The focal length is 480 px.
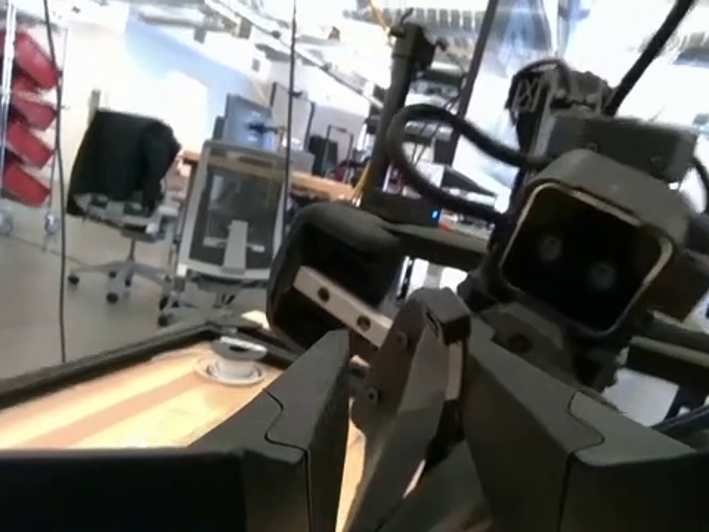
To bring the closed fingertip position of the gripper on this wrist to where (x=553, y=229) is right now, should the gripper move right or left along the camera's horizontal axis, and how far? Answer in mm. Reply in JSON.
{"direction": "right", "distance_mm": 54}

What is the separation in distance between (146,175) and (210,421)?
260.7 centimetres

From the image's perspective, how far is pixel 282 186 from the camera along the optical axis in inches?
94.85

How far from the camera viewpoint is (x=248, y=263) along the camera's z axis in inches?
94.41

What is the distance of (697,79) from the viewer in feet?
11.268

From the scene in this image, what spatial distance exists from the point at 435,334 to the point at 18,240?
4.375 m

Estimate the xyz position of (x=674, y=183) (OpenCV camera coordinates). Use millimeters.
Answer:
(131, -34, 193)

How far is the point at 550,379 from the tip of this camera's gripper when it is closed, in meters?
0.037

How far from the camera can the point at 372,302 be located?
18.7 centimetres

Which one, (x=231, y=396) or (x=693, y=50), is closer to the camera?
(x=231, y=396)

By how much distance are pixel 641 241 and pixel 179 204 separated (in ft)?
9.426

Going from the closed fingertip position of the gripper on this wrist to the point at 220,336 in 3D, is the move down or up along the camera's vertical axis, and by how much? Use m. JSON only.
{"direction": "down", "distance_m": 0.080}

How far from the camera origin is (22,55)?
11.554ft

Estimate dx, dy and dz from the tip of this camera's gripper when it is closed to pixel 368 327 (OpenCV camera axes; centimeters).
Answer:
(-0.7, 0.3, 7.1)

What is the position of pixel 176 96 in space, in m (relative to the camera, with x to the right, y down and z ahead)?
(-1.529, -1.453, 4.134)

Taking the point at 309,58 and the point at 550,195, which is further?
the point at 309,58

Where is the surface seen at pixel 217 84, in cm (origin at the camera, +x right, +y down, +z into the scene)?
(-120.5, -159.6, 424.3)

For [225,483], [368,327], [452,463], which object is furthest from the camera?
[368,327]

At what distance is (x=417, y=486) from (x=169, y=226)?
117.37 inches

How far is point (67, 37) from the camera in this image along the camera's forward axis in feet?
12.787

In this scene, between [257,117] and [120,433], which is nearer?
[120,433]

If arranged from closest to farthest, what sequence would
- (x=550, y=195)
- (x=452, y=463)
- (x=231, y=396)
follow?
(x=452, y=463), (x=550, y=195), (x=231, y=396)

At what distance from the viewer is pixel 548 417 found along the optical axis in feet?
0.216

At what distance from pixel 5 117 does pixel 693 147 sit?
4.381 metres

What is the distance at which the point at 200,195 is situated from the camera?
232.3 centimetres

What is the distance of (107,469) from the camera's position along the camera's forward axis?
35 mm

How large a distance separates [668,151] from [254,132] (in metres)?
3.739
